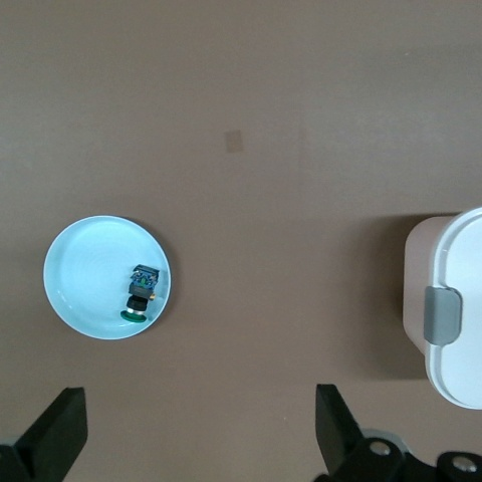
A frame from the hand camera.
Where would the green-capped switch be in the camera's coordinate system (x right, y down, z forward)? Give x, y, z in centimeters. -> (-12.5, 6.5, 55.2)
